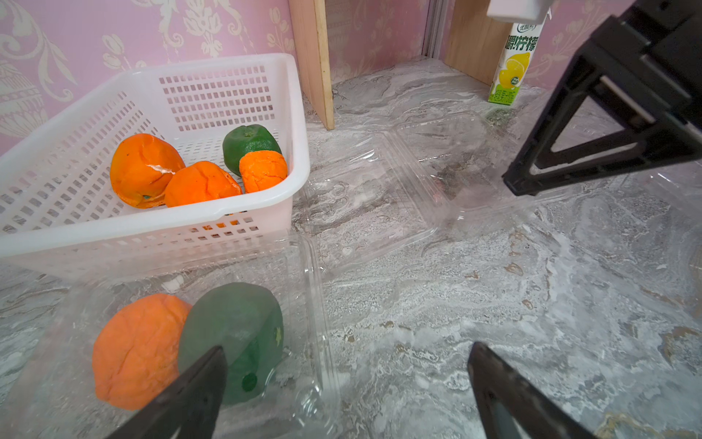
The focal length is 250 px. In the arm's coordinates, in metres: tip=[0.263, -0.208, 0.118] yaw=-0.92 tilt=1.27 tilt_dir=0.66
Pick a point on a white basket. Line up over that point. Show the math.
White basket: pixel (152, 224)
Where the gripper would land: (352, 413)
Offset right in the picture ≈ -0.125 m
Offset up in the picture ≈ 0.075 m
Picture right, in the arm's axes = (cos(yaw), sin(yaw)) = (cos(-0.92), sin(-0.92)) = (0.606, -0.796)
Picture up, in the arm's axes = (-sin(yaw), cos(yaw)) = (0.796, 0.606)
Move = offset right × picture right + offset up × picture up = -0.125 × (0.606, -0.796) + 0.075 × (0.796, 0.606) = (-0.016, 0.145) m
Goal = tip + move = (0.263, -0.208) + (-0.016, 0.145) = (0.247, -0.063) m
Distance to move = √((-0.016)² + 0.145²) = 0.146 m
Lined up before moving (within 0.02 m)? 0.146 ≥ 0.02, so no
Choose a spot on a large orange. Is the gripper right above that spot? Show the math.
Large orange: pixel (142, 171)
Where the gripper would land: (352, 413)
Offset right in the picture ≈ -0.230 m
Offset up in the picture ≈ 0.194 m
Picture right, in the arm's axes = (cos(yaw), sin(yaw)) = (cos(-0.92), sin(-0.92)) = (0.606, -0.796)
Picture up, in the arm's axes = (-sin(yaw), cos(yaw)) = (0.796, 0.606)
Move = offset right × picture right + offset up × picture up = -0.230 × (0.606, -0.796) + 0.194 × (0.796, 0.606) = (0.015, 0.301) m
Goal = tip + move = (0.263, -0.208) + (0.015, 0.301) = (0.278, 0.093) m
Distance to move = √(0.015² + 0.301²) = 0.301 m
Lined up (within 0.02 m)? 0.301 ≥ 0.02, so no
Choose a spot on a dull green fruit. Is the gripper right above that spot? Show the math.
Dull green fruit: pixel (235, 334)
Where the gripper would land: (352, 413)
Offset right in the picture ≈ -0.071 m
Offset up in the picture ≈ 0.028 m
Picture right, in the arm's axes = (cos(yaw), sin(yaw)) = (cos(-0.92), sin(-0.92)) = (0.606, -0.796)
Picture up, in the arm's axes = (-sin(yaw), cos(yaw)) = (0.796, 0.606)
Move = offset right × picture right + offset up × picture up = -0.071 × (0.606, -0.796) + 0.028 × (0.796, 0.606) = (-0.021, 0.073) m
Goal = tip + move = (0.263, -0.208) + (-0.021, 0.073) = (0.242, -0.135) m
Distance to move = √((-0.021)² + 0.073²) = 0.076 m
Lined up (within 0.02 m)? 0.076 ≥ 0.02, so no
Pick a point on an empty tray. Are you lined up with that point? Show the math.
Empty tray: pixel (372, 197)
Where the gripper would land: (352, 413)
Offset right in the picture ≈ 0.028 m
Offset up in the picture ≈ 0.213 m
Picture right, in the arm's axes = (cos(yaw), sin(yaw)) = (cos(-0.92), sin(-0.92)) = (0.606, -0.796)
Picture up, in the arm's axes = (-sin(yaw), cos(yaw)) = (0.796, 0.606)
Move = offset right × picture right + offset up × picture up = 0.028 × (0.606, -0.796) + 0.213 × (0.796, 0.606) = (0.187, 0.107) m
Goal = tip + move = (0.263, -0.208) + (0.187, 0.107) = (0.450, -0.101) m
Distance to move = √(0.187² + 0.107²) = 0.215 m
Lined up (within 0.02 m)? 0.215 ≥ 0.02, so no
